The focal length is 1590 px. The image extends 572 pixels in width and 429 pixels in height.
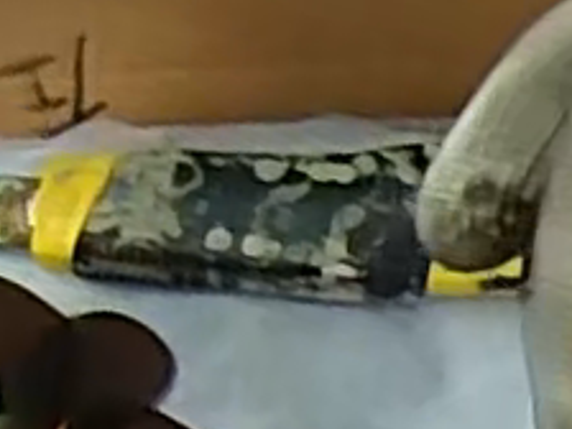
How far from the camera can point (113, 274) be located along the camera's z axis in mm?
407

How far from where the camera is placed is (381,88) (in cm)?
41.5

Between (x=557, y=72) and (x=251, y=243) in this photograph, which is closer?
(x=557, y=72)

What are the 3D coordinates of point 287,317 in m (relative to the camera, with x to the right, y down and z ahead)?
(0.000, 0.026, 0.403)

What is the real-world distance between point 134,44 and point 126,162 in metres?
0.030

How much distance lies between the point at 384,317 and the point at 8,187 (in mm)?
103

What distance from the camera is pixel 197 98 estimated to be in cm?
42.2

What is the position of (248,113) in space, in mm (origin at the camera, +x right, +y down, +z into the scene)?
(-10, -27, 425)

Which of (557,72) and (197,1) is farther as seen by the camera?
(197,1)

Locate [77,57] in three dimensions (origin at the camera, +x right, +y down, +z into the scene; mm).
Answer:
(-53, -40, 412)

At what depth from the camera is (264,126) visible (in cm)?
41.6

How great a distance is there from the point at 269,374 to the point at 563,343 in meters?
0.234

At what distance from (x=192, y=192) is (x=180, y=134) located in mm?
19

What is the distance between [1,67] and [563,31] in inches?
9.25

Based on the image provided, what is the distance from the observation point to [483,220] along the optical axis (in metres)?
0.199

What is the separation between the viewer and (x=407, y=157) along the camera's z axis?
404mm

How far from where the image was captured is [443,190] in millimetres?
201

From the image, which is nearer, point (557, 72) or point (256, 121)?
point (557, 72)

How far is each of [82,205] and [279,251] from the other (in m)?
0.053

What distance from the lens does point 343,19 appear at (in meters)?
0.392

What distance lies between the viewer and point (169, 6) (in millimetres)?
393
